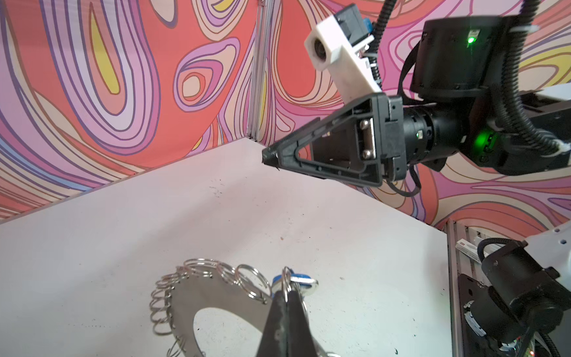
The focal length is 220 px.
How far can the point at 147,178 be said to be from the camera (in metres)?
0.55

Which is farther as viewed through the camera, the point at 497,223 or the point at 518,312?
the point at 497,223

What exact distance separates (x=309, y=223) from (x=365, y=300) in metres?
0.18

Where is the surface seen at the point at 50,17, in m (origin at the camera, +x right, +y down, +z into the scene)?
(-0.395, -0.252, 0.370)

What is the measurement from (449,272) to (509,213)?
0.26 metres

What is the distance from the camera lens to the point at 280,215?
1.708ft

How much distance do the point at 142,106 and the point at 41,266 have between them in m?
0.35

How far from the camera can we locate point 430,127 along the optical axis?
212mm

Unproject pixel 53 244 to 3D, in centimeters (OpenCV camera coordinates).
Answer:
(-38.5, 10.3, 36.3)

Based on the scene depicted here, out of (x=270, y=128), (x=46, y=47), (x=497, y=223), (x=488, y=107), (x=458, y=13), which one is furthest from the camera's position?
(x=270, y=128)

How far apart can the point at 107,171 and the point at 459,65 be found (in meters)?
0.67

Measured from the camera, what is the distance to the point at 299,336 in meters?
0.07

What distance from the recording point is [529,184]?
52.0 centimetres

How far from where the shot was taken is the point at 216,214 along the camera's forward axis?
1.597 feet

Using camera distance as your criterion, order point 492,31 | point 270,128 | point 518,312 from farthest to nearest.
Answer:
point 270,128 > point 518,312 > point 492,31

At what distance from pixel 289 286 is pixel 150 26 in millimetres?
614

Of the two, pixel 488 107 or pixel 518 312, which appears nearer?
pixel 488 107

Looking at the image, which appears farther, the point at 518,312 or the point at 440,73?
the point at 518,312

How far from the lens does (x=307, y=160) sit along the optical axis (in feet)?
0.56

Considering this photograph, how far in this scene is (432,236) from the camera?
1.815 feet

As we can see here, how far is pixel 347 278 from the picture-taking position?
1.349ft

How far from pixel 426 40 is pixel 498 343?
44.8 centimetres

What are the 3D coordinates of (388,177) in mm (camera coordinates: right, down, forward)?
(87, -1, 185)
